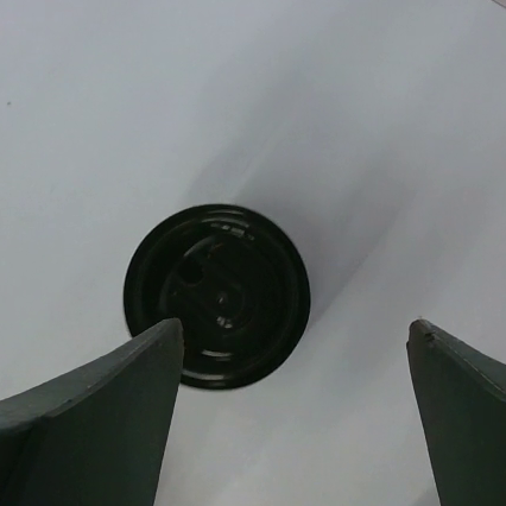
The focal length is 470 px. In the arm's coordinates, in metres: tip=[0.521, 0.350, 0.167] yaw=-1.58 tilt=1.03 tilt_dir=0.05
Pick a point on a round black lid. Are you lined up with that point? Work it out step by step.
Round black lid: at (217, 295)
Where the gripper would land, going straight down: (320, 335)
Offset right in the picture ~ -0.050 m
Offset up in the picture ~ 0.021 m
Picture right, in the arm's axes = (cos(yaw), sin(yaw)) = (cos(-1.58), sin(-1.58)) = (-0.009, -1.000)
Picture up, in the arm's axes = (-sin(yaw), cos(yaw)) = (1.000, -0.009)
Move = offset right * picture right + offset up * picture up = -0.050 * (-0.009, -1.000) + 0.021 * (1.000, -0.009) = (0.021, 0.050) m
Target = tip + move = (0.521, 0.350) + (0.021, 0.050) = (0.542, 0.400) m
Length of the move = sqrt(0.021**2 + 0.050**2) = 0.054 m
Lined up (within 0.02 m)? 0.054 >= 0.02, so no
